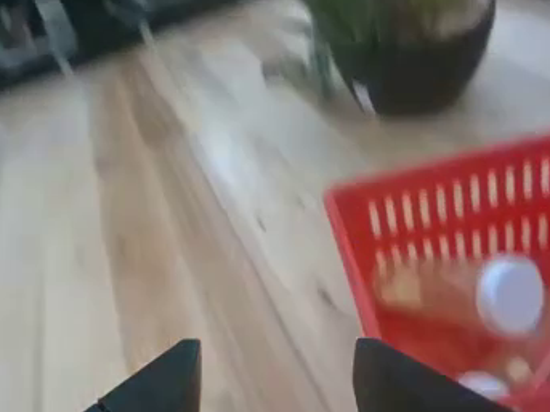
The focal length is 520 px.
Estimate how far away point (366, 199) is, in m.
0.221
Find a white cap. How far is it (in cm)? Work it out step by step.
Position in the image: (510, 287)
Opposite edges: (510, 255), (510, 335)
Size in pixels = 335 − 255 = 80 px
True size ≈ 2.8 cm
Depth = focal length × true size ÷ size in pixels = 520 × 2.8 ÷ 80 = 18.2 cm
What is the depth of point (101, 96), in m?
0.551
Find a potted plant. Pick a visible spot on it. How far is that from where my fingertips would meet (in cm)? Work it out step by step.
Where the fingertips would meet: at (279, 358), depth ≈ 10.9 cm
Potted plant: at (404, 26), depth ≈ 30.8 cm
Forward = object depth − fingertip depth = 30.8 − 10.9 = 19.9 cm
Right of the fingertips ≈ 9.4 cm
Down from the fingertips ≈ -16.3 cm
Distance = √(forward² + right² + down²) = √(19.9² + 9.4² + (-16.3)²) = 27.4 cm
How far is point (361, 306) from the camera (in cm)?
18.4
